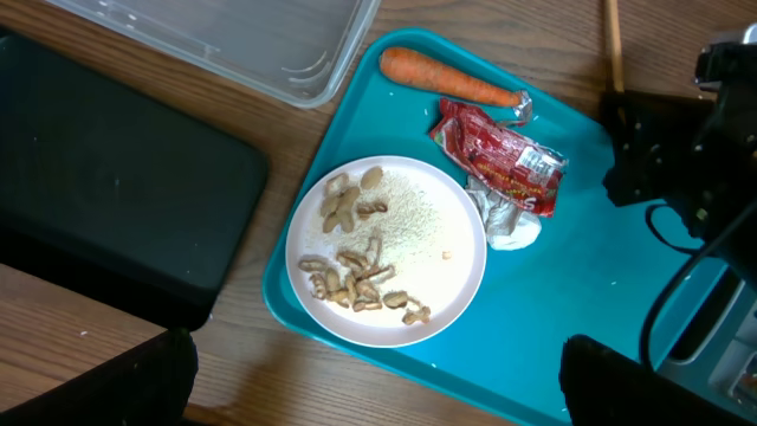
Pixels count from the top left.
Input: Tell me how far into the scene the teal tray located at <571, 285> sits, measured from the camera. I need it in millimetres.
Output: 394 mm.
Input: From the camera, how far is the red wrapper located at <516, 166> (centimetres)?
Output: 35 cm.
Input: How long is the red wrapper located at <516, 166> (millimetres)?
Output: 119 mm.
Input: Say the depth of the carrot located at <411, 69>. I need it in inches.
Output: 13 in.
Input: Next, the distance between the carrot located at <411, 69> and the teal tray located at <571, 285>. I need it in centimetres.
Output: 27 cm.
